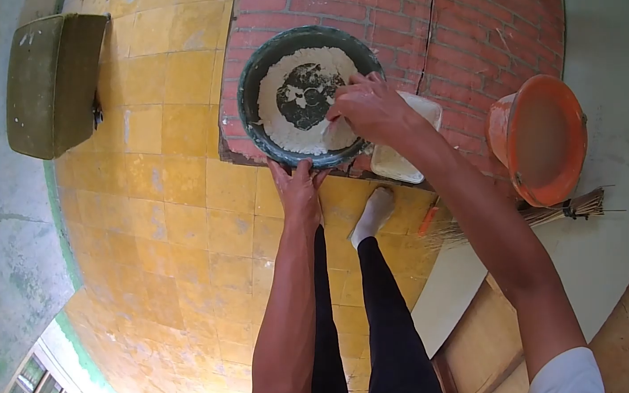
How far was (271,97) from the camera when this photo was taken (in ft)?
1.627

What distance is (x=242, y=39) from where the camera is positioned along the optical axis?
468 mm

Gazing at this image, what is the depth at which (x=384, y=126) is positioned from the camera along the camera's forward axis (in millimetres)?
337

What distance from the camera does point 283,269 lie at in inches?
14.92

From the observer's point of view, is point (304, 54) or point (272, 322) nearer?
point (272, 322)

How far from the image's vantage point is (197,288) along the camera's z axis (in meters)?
1.149

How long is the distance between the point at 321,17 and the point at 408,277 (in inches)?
41.71

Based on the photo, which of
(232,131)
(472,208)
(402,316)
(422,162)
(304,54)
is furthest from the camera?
(402,316)

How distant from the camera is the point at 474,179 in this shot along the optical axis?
0.272 meters

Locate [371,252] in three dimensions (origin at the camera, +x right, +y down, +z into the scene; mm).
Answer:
(193, 186, 890)

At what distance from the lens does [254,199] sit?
1009mm

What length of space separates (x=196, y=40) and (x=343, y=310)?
50.70 inches

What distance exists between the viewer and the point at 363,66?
458 millimetres

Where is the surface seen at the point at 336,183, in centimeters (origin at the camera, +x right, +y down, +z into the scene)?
(7.9, -4.5, 96.0)

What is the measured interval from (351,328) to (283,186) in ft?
3.428

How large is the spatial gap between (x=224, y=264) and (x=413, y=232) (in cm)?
80.8

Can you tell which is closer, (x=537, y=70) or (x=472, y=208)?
(x=472, y=208)

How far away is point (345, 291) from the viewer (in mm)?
1159

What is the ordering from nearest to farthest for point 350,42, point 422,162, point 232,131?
point 422,162, point 350,42, point 232,131

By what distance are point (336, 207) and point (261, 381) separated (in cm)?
76.4

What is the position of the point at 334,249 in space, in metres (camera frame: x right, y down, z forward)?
(0.081, 0.214, 1.092)

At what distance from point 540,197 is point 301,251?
0.462m

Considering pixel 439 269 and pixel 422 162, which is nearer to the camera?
pixel 422 162
